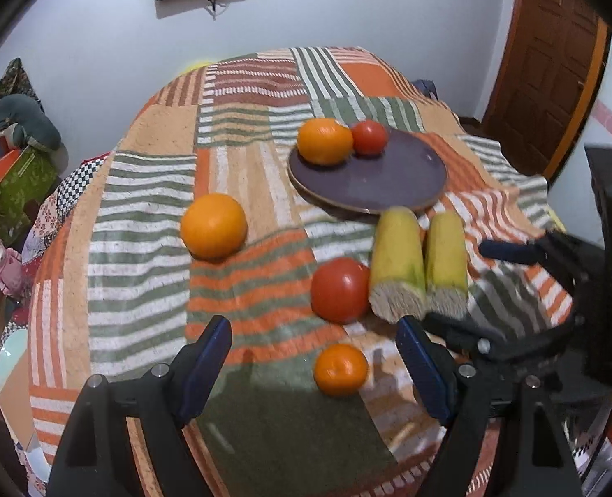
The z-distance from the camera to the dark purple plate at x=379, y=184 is 11 inches.
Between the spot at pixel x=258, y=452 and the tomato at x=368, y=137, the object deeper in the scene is the tomato at x=368, y=137.
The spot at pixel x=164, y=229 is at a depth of 10 inches.
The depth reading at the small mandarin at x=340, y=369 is 5 inches.
